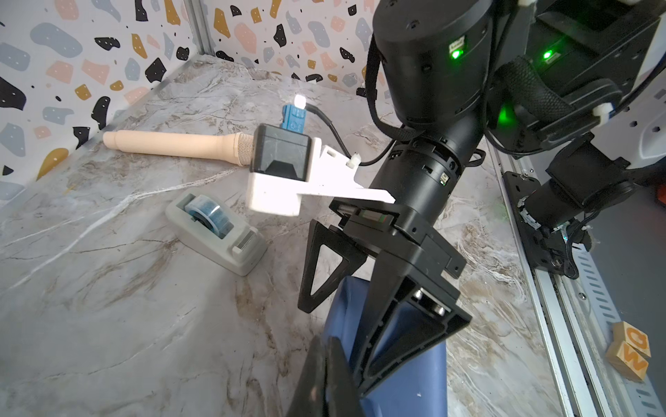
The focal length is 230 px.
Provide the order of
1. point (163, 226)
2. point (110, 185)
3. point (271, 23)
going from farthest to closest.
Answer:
point (271, 23) → point (110, 185) → point (163, 226)

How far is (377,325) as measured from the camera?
0.394ft

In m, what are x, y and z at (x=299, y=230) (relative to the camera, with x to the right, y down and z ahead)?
(-0.043, 0.014, 0.342)

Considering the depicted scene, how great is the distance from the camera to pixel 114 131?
39.9 centimetres

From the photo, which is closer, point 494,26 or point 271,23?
point 494,26

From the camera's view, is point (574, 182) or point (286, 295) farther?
point (574, 182)

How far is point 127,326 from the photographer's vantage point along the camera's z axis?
250mm

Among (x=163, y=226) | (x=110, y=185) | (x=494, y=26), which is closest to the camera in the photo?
(x=494, y=26)

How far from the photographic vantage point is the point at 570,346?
305 millimetres

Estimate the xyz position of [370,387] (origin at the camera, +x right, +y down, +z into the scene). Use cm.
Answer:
(2.5, 9.1, 13.5)

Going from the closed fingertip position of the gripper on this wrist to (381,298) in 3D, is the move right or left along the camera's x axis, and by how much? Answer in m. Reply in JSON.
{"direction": "right", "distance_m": 0.028}

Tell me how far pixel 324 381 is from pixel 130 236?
0.346m

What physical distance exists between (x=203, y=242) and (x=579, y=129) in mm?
340

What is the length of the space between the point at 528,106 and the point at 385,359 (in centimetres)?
16.9

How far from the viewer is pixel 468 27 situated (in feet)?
0.343

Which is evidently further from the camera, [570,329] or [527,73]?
[570,329]

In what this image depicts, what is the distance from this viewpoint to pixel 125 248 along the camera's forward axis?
294 mm

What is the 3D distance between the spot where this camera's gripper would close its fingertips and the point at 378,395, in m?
0.070

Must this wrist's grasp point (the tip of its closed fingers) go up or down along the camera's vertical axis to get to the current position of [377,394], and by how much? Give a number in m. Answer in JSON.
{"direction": "down", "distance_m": 0.045}

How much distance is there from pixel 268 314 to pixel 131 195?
26.0cm

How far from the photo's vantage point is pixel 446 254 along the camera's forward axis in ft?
0.466

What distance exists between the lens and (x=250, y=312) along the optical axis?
0.274m

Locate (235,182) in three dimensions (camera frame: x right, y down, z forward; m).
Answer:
(-0.150, -0.056, 0.373)

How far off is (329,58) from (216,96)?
0.292 m

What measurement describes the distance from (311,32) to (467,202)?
1.649ft

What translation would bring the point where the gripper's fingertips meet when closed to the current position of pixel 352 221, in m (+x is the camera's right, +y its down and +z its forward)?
(0.018, -0.050, 0.073)

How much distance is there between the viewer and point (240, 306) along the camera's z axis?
0.276 meters
